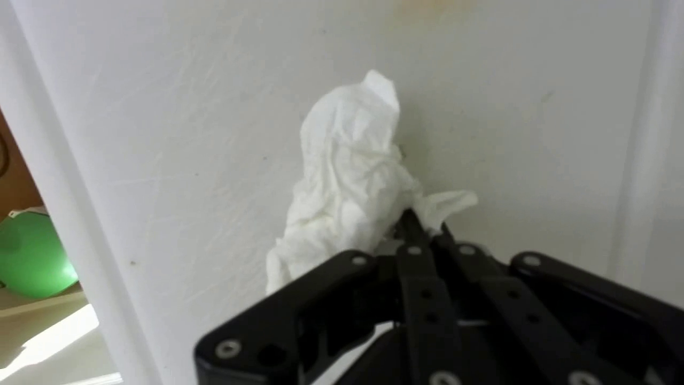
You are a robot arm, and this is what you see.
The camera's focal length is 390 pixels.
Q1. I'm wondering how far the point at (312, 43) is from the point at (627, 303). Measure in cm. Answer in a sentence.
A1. Taking depth into account, the point at (627, 303) and the point at (312, 43) are 13.3 centimetres apart.

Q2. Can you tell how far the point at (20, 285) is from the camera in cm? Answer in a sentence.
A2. Seen from the camera, the point at (20, 285) lies at a depth of 106.2 centimetres.

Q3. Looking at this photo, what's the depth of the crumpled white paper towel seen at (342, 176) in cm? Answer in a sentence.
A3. From the viewpoint of this photo, the crumpled white paper towel seen at (342, 176) is 15.0 centimetres away.

